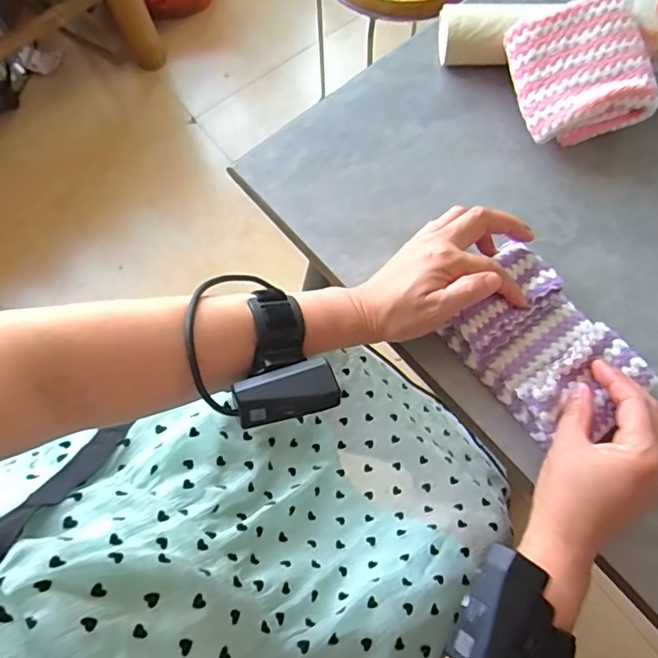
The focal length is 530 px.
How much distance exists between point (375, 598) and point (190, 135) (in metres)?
1.114

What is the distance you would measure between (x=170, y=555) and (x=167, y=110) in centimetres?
112.6

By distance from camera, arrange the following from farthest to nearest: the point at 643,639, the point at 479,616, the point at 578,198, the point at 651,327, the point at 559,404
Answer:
the point at 643,639 → the point at 578,198 → the point at 651,327 → the point at 559,404 → the point at 479,616

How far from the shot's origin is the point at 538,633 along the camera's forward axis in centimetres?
29.4

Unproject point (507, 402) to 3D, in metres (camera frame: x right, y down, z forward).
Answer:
(0.139, 0.057, 0.407)

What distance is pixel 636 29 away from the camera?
1.467 ft

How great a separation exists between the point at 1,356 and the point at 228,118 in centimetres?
112.2

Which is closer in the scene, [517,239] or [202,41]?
[517,239]

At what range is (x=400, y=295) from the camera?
38.1cm

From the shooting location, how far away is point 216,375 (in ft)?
1.167

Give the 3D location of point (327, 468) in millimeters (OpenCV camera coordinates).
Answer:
(-2, 157, 593)

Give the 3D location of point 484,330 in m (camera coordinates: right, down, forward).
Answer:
(0.118, 0.001, 0.398)

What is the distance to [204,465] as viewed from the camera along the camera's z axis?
0.487 meters

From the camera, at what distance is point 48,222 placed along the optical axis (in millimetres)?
1293

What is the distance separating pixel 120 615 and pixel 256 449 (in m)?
0.214

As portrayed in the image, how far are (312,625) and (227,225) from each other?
95.7cm

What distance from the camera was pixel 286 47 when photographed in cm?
134.6

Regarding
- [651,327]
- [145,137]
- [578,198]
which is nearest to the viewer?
[651,327]

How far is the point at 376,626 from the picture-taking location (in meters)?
0.448

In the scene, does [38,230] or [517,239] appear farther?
[38,230]

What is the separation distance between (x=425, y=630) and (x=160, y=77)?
130.1 centimetres

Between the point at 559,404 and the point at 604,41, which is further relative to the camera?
the point at 604,41

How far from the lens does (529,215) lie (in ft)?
1.532
